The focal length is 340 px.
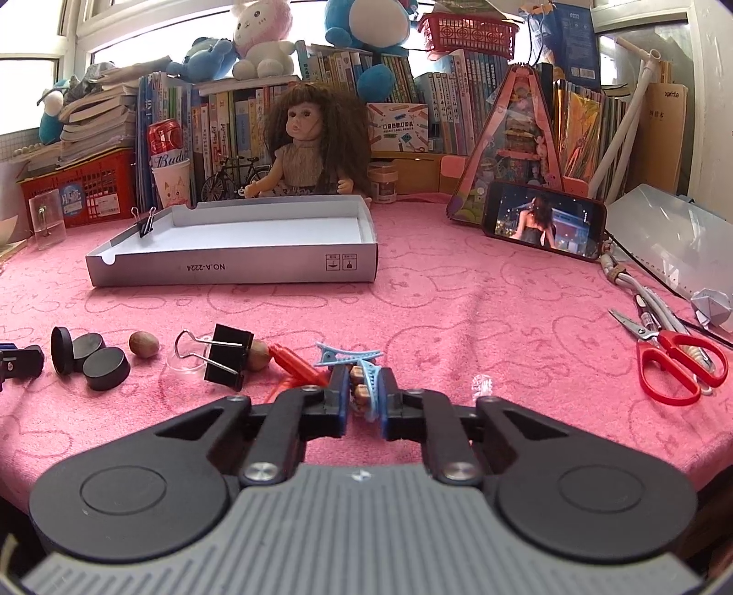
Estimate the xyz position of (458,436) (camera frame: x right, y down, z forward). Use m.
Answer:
(0.021, 0.032, 0.069)

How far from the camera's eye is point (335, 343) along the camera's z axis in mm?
221

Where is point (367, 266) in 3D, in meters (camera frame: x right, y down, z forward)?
(0.004, -0.022, 0.293)

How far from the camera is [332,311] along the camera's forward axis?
25.7 cm

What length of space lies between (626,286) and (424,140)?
458 millimetres

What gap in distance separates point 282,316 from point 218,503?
0.687ft

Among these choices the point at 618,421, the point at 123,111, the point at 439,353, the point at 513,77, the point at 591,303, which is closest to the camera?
the point at 618,421

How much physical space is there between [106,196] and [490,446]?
79.5 centimetres

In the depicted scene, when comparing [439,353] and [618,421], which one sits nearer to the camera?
[618,421]

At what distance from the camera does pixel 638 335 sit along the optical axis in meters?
0.205

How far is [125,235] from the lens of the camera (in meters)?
0.346

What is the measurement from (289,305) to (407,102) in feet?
1.829

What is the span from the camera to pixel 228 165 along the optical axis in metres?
0.618

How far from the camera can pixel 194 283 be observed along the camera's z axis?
0.288m

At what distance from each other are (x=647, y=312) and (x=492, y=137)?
30.5 cm

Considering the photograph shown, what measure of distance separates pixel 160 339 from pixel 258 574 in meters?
0.223

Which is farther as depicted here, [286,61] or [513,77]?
[286,61]

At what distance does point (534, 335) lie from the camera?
22.4cm

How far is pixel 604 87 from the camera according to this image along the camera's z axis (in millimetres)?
529

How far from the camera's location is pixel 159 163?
511mm

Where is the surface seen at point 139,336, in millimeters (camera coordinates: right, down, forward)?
(-146, 29, 187)

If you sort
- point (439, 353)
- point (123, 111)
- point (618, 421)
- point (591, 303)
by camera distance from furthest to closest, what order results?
point (123, 111) > point (591, 303) > point (439, 353) > point (618, 421)

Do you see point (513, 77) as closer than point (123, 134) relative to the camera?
Yes
